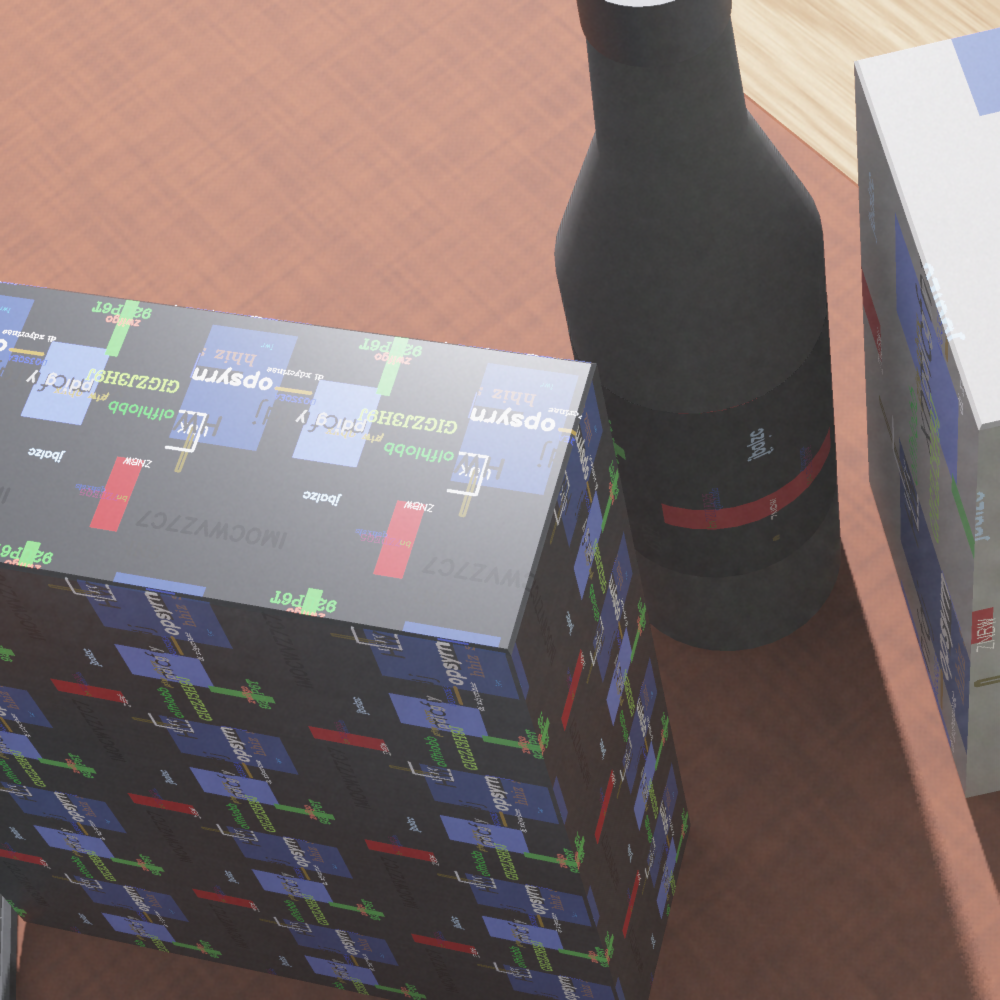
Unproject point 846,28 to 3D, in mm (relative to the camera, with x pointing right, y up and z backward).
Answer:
(238, 324, -1647)

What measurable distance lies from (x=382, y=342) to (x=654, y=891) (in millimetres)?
188

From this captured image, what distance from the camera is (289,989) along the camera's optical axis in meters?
0.604

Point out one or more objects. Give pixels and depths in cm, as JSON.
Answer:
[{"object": "bottle", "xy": [703, 328], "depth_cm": 51.4}]

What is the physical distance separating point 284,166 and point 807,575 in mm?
230

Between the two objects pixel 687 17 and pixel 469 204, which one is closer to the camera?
pixel 687 17

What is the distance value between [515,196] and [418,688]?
1.062 feet

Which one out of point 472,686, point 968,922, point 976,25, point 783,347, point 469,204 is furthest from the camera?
point 976,25

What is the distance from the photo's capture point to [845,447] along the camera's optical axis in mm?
662

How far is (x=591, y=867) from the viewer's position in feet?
1.630

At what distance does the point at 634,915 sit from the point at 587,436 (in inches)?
6.27

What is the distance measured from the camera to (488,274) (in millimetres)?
711

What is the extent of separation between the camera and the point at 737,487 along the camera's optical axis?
56.5cm

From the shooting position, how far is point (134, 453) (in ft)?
1.437

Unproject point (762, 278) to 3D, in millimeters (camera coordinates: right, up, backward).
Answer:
(56, 47, -511)

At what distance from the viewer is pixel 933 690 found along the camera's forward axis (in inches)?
24.30

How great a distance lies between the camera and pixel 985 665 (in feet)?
1.779

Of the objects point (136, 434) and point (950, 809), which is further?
point (950, 809)
